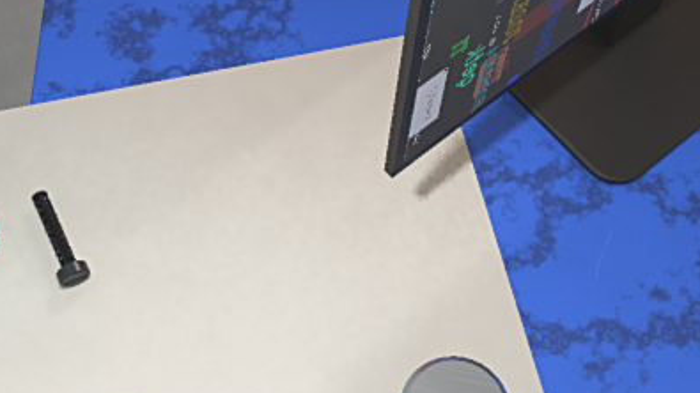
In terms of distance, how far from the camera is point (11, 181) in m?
0.992

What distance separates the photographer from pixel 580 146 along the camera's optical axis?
1.014 metres

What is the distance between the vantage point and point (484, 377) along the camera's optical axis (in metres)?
0.818

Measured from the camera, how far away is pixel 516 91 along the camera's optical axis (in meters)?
1.031

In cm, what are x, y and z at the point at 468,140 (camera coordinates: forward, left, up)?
(102.3, -8.8, 4.2)

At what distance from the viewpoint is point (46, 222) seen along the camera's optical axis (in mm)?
963

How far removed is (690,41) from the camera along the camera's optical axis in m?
1.056

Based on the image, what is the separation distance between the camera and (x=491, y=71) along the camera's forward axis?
0.862 metres

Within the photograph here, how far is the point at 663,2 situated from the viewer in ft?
3.511

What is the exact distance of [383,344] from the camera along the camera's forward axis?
3.124 feet
